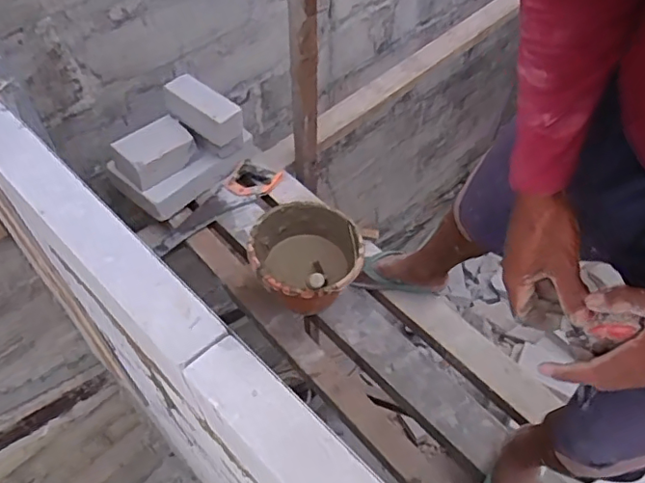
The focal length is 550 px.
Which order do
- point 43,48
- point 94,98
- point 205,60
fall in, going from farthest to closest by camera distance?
point 205,60
point 94,98
point 43,48

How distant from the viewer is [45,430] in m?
2.061

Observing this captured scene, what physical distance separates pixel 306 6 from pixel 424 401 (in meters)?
0.916

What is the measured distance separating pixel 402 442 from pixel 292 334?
1.137 feet

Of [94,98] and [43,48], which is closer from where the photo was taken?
[43,48]

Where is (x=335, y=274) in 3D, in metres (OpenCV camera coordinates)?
(0.032, 0.081, 1.323)

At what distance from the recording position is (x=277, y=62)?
1.887m

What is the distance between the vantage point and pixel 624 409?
606 mm

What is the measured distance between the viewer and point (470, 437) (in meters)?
1.137

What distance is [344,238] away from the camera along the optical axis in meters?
1.324

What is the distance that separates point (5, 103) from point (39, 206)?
23.5 centimetres

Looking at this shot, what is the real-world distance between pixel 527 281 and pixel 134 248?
51.0 cm

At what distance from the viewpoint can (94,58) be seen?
139.6cm

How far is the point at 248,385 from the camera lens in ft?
2.057

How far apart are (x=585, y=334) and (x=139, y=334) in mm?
515

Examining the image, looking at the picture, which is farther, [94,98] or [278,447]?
[94,98]

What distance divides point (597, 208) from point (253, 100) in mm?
1485

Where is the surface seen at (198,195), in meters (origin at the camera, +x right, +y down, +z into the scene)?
(-0.326, -0.118, 1.491)

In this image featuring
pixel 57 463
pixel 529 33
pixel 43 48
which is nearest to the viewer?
pixel 529 33

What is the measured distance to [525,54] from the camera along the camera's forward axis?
46.4cm

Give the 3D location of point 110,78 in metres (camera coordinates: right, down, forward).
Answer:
(-0.529, -0.404, 1.450)

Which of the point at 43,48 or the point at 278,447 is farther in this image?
the point at 43,48

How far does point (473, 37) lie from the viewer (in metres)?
2.127
